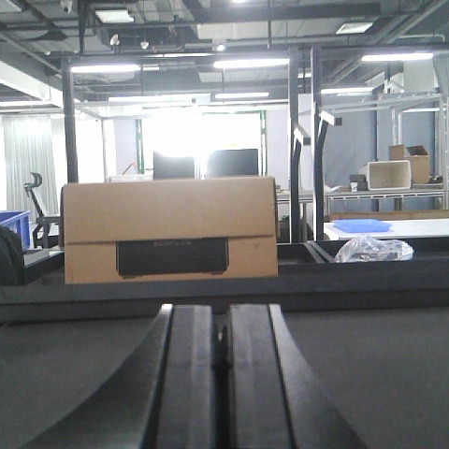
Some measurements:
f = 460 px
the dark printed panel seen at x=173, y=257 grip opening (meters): 0.073
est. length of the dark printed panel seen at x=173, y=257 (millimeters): 240
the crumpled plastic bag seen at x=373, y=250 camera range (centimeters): 171.2
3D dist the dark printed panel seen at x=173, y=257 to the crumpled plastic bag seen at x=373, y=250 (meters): 0.988
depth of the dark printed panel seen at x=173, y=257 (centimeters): 100.2
